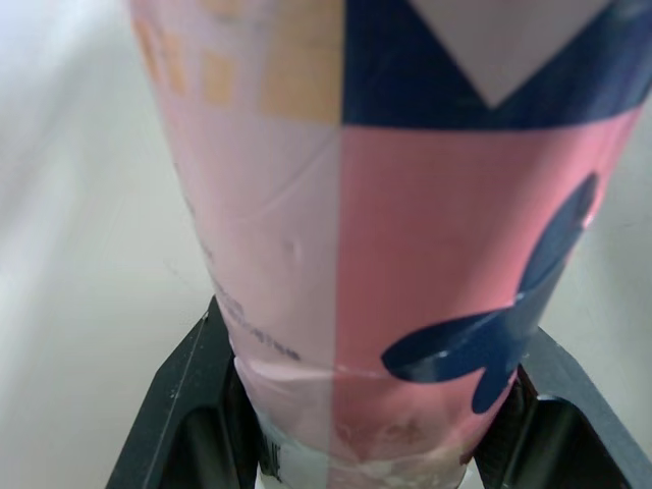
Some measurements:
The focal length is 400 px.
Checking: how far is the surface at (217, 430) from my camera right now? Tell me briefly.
Around 2.3 inches.

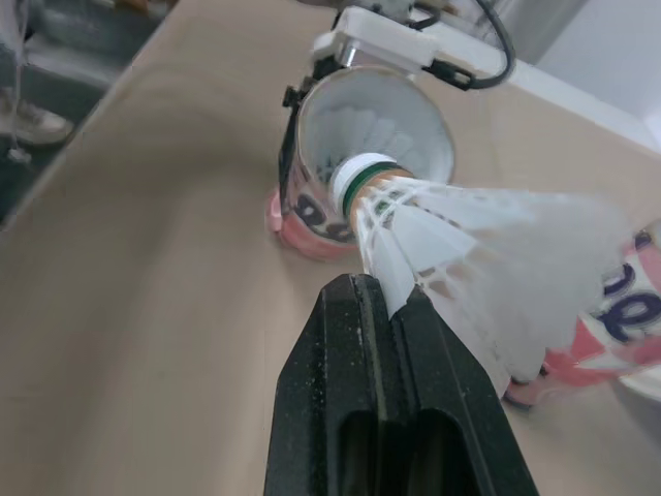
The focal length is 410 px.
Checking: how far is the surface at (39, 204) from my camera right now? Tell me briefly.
Around 9.9 inches.

